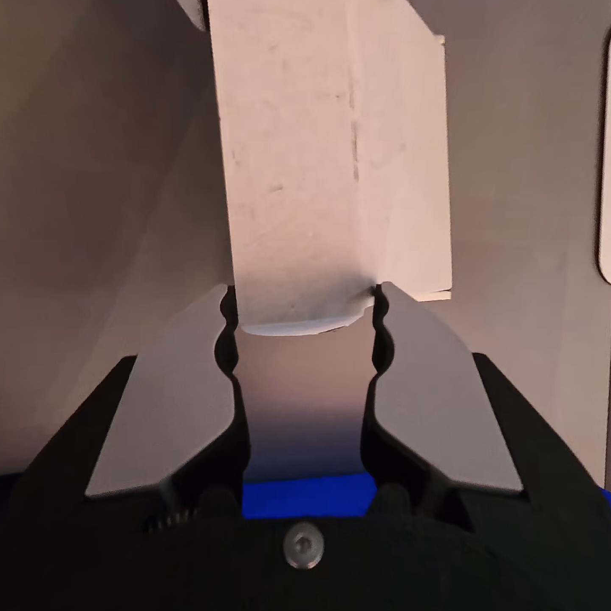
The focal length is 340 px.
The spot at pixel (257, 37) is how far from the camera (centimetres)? I'd say 12.5cm.
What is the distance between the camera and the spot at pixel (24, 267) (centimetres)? 21.5cm, roughly.
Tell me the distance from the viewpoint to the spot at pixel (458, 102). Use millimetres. 263mm, roughly.
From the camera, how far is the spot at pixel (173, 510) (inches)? About 2.6in from the camera.
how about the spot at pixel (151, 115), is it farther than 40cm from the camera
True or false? False
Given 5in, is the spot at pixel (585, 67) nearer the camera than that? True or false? False
